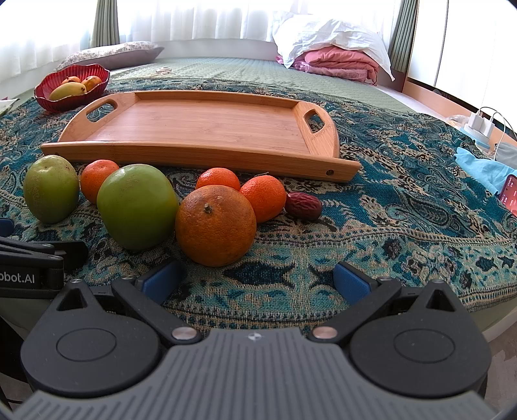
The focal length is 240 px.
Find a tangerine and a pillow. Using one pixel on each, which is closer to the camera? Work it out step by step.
Tangerine: pixel (216, 223), depth ≈ 13.2 cm
Pillow: pixel (300, 34), depth ≈ 112.8 cm
Depths: 13.2 < 112.8
Closer to the camera: tangerine
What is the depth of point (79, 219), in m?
0.161
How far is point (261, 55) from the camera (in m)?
1.495
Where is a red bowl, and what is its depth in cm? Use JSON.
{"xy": [83, 73], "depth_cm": 49.5}
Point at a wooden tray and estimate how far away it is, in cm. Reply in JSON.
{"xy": [194, 129], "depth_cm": 30.1}
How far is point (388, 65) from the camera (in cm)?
116.8
